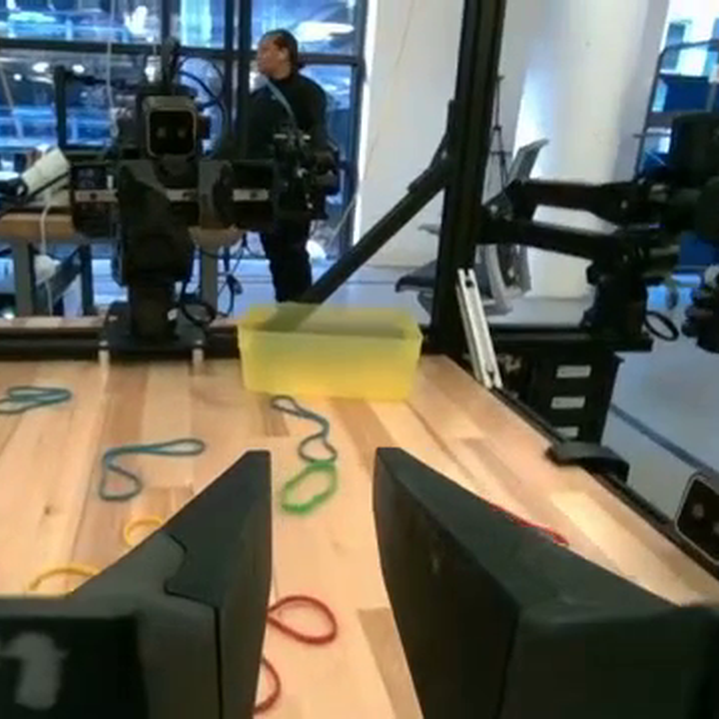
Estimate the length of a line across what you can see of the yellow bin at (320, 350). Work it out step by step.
Physical span ≈ 17.9 cm
Edge pixels: (241, 346), (418, 357)
Span in the image = √((418 − 241)² + (357 − 346)²) = 177 px
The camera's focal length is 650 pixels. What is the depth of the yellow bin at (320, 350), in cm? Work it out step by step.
Depth = focal length × physical span ÷ span in the image = 650 × 17.9 ÷ 177 = 65.7 cm
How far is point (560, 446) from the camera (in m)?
0.560
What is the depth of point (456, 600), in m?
0.073
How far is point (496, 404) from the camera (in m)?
0.667
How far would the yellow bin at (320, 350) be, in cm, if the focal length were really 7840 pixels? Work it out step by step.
Depth = focal length × physical span ÷ span in the image = 7840 × 17.9 ÷ 177 = 792.9 cm
